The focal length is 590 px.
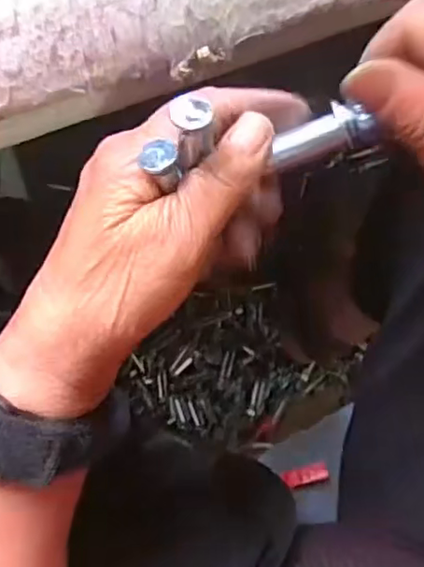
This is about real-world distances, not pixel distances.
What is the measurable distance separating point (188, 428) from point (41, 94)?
0.535 meters

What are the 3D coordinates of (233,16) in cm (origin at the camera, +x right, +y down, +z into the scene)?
(0.9, -11.0, 23.6)

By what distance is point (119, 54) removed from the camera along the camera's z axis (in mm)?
231

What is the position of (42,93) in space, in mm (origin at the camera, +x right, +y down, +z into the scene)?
(-69, -77, 228)

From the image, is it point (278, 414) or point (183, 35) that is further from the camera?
point (278, 414)

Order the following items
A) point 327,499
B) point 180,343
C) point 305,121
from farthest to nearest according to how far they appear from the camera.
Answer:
point 180,343, point 327,499, point 305,121

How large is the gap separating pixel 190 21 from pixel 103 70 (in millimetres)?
41

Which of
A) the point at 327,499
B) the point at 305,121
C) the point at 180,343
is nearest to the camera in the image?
the point at 305,121

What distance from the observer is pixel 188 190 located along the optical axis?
19.4cm

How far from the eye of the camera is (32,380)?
0.199 metres

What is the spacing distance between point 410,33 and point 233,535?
26.4 centimetres

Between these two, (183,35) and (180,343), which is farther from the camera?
(180,343)

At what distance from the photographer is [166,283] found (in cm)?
19.3

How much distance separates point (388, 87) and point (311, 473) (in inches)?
11.78

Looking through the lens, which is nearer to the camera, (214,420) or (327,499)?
(327,499)

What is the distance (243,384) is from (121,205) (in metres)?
0.521

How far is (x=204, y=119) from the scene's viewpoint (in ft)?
0.590

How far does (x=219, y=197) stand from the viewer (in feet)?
0.643

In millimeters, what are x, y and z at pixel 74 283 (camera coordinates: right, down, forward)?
(-46, 0, 194)

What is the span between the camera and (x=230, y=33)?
238 mm

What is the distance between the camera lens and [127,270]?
19.2 centimetres

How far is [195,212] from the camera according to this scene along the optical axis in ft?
0.634

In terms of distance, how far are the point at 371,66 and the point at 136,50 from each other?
0.098 meters
